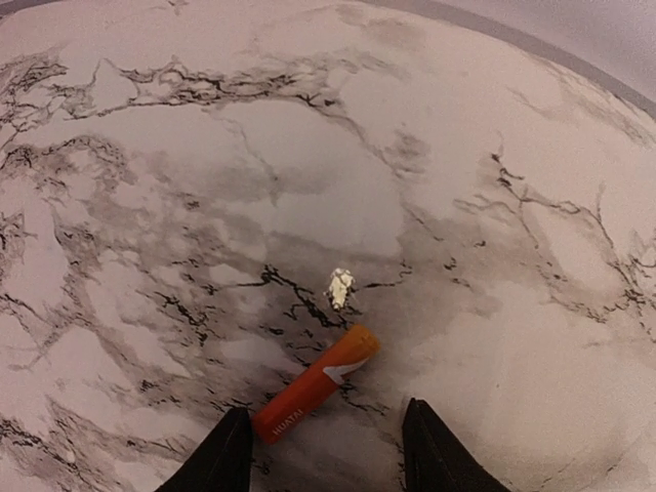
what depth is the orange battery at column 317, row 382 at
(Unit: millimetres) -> It's about 93 millimetres away.
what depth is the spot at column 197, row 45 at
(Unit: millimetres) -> It's about 134 millimetres away.
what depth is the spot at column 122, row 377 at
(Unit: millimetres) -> It's about 99 millimetres away.
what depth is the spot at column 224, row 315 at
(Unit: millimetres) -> It's about 105 millimetres away.
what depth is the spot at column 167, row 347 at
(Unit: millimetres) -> It's about 102 millimetres away.
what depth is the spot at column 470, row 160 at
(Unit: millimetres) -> It's about 119 millimetres away.
